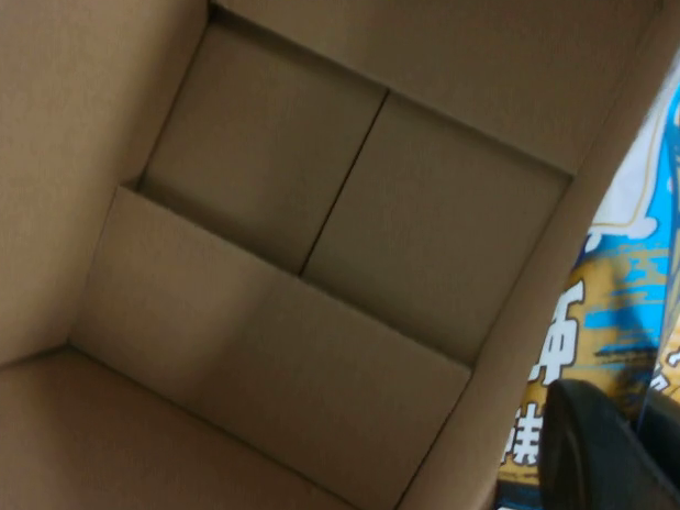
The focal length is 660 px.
> Depth estimate for point (102, 387), please. Roughly is fine.
0.34 meters
> Between point (22, 13) and point (390, 351), which is at greater depth?
point (390, 351)
> In this photo, does point (175, 461) lie less than 0.51 meters from the point the shot was taken from? (yes/no)
yes
> Point (25, 120) and point (515, 232): distance? Roughly is fine.
0.21 meters
> Check: point (478, 166) nearer than 0.15 meters to camera? (yes/no)
no
> How far away does point (25, 120) sit from the point where this was shot? Roughly is fine.
0.26 meters
> Please tell me the depth of point (515, 232) as seen from the camera. Roughly is fine.
0.31 meters
